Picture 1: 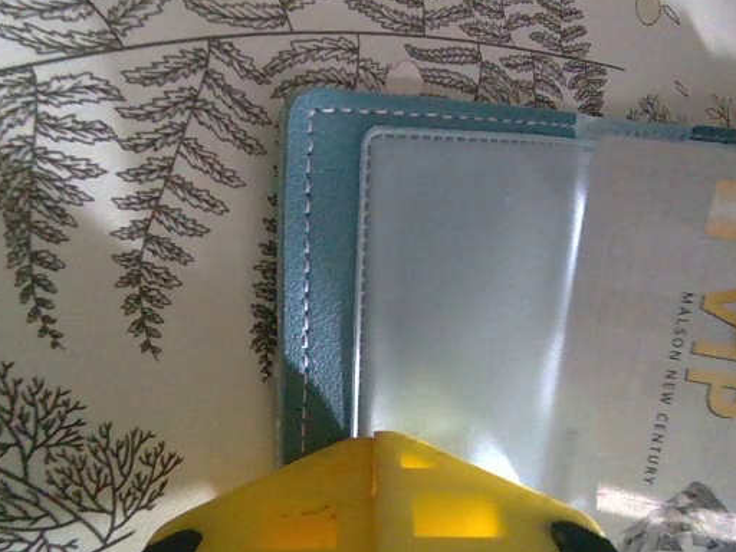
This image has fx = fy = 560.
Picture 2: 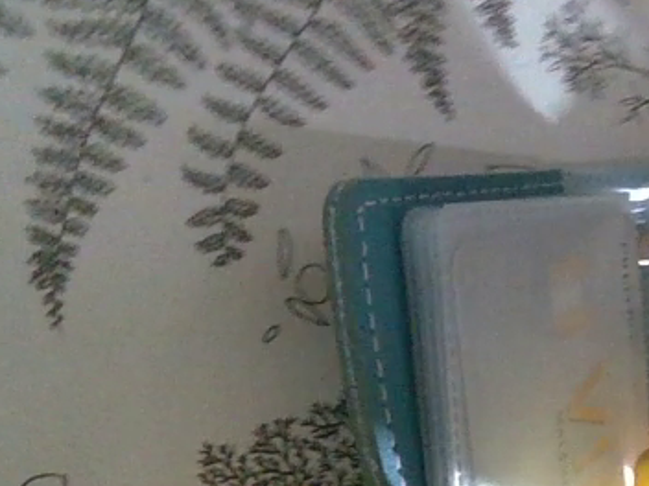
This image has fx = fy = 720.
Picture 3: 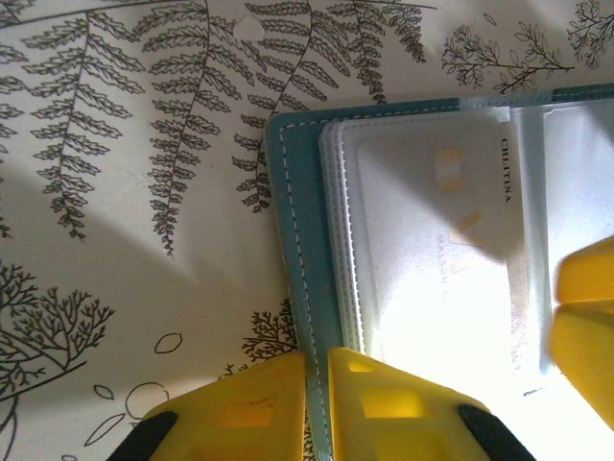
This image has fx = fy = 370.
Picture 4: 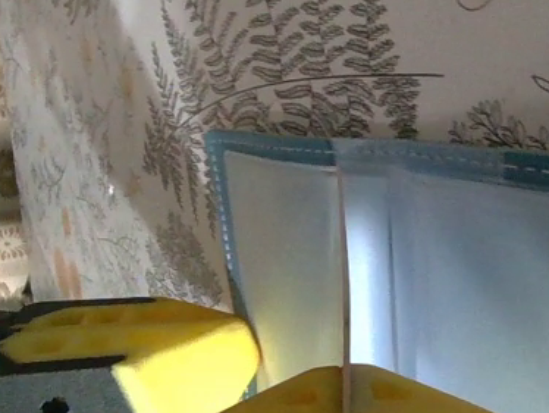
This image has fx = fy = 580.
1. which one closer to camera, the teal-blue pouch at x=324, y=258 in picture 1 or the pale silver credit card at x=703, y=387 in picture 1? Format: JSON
{"value": "teal-blue pouch"}
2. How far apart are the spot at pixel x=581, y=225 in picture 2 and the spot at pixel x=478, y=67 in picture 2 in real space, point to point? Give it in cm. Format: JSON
{"value_cm": 3.3}
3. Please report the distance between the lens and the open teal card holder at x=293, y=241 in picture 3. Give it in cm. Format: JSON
{"value_cm": 9.0}
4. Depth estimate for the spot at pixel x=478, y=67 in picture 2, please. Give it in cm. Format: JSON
{"value_cm": 12.3}
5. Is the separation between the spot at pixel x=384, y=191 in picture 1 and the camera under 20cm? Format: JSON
{"value": true}
